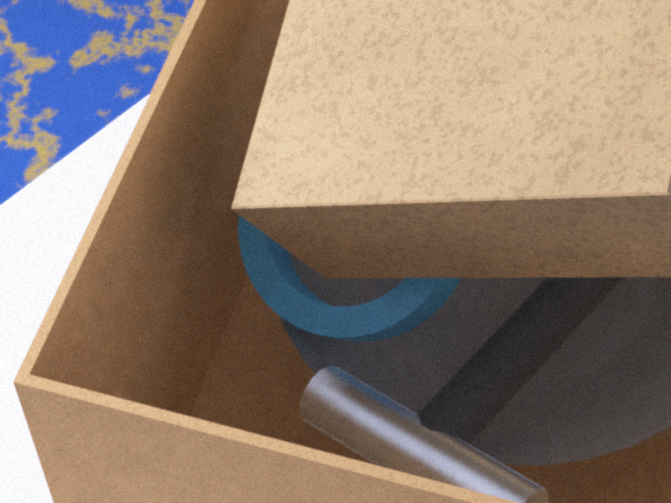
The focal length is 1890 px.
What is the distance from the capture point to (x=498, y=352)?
2.605 feet

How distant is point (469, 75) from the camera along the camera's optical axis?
2.320 feet

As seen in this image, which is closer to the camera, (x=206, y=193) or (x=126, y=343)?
(x=126, y=343)

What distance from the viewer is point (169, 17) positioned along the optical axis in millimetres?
2265

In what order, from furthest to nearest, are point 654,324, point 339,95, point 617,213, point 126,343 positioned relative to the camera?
1. point 654,324
2. point 126,343
3. point 339,95
4. point 617,213

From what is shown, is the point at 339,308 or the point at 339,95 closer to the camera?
the point at 339,95

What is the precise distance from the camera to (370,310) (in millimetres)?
814

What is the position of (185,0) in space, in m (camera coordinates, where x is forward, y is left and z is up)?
(2.280, 0.181, 0.304)

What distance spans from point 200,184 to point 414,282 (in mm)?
115

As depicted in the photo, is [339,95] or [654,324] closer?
[339,95]

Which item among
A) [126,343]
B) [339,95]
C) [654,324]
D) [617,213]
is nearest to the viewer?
[617,213]

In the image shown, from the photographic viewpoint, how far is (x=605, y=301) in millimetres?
872

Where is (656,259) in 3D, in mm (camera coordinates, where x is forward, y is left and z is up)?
(692, -118, -3)

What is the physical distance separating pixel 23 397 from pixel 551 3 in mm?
245

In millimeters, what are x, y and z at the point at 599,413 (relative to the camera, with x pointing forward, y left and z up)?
(828, -116, -71)

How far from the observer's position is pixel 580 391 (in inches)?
33.14

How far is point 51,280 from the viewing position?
98.7cm

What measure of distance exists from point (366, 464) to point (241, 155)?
0.916ft

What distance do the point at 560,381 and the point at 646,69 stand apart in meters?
0.22

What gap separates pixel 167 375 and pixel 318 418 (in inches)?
4.40

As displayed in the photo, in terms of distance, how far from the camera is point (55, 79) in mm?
2214

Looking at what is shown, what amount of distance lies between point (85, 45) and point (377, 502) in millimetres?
1627

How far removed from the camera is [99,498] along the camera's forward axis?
2.476ft
